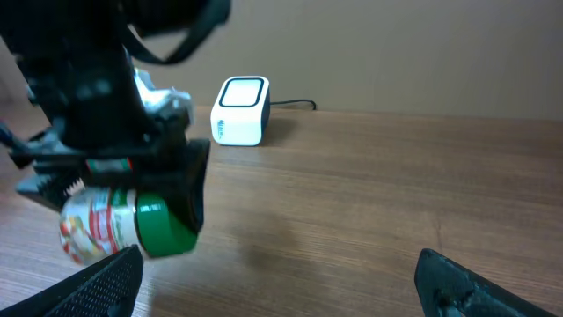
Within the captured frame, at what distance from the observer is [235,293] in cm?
26.0

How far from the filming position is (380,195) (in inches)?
14.17

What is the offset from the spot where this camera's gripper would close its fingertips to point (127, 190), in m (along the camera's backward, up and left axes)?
(-0.089, 0.013, 0.098)

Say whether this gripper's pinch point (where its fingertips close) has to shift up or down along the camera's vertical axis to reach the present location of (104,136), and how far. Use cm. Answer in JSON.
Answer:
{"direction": "up", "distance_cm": 4.7}

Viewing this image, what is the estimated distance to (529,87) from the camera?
480 millimetres

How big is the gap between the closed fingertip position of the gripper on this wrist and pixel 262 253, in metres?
0.213

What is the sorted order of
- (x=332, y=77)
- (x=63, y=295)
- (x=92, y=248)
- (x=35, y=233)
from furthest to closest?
(x=332, y=77) → (x=35, y=233) → (x=92, y=248) → (x=63, y=295)

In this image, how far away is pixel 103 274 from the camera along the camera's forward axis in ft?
0.244

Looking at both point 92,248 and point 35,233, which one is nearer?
point 92,248

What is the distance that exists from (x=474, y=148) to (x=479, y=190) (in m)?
0.109

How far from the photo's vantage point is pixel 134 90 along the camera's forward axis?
176 mm

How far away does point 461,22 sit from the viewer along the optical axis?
0.457m

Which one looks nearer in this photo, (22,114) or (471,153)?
(471,153)

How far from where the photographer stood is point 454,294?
0.074 metres

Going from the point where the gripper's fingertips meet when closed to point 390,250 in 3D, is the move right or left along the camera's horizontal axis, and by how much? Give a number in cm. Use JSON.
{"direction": "right", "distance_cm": 11.3}

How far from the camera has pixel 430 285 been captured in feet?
0.281

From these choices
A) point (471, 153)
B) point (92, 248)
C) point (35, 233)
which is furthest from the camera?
point (471, 153)

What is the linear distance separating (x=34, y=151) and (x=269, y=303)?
0.684ft

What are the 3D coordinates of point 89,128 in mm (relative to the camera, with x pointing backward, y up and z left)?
(-162, 17, 108)

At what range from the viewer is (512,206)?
32.7cm

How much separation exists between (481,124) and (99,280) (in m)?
0.593

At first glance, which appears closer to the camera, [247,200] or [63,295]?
[63,295]

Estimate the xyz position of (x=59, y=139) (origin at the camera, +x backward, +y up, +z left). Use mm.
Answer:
(-170, 11, 132)

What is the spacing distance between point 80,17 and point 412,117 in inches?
21.06

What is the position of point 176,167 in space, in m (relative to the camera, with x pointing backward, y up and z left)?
(-0.180, -0.007, 0.065)

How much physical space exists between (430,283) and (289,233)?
9.41 inches

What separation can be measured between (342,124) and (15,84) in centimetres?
91.0
